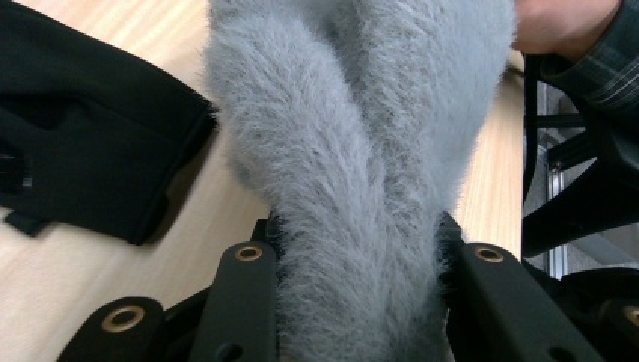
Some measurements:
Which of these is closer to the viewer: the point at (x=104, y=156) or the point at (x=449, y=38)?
The point at (x=449, y=38) is the nearer one.
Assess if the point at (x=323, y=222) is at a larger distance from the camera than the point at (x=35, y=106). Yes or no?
No.
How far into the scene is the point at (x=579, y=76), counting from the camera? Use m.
Estimated at 0.253 m.
